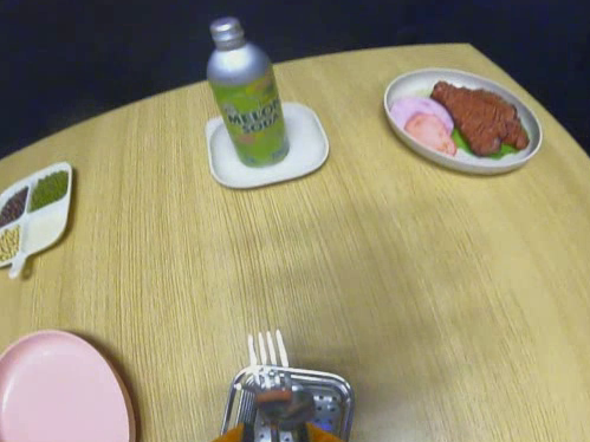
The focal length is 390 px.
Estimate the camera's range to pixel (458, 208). 37.0 centimeters
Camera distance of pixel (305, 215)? 39.4 centimeters
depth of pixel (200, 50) 60.6 centimeters
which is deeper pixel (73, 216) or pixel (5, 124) pixel (5, 124)
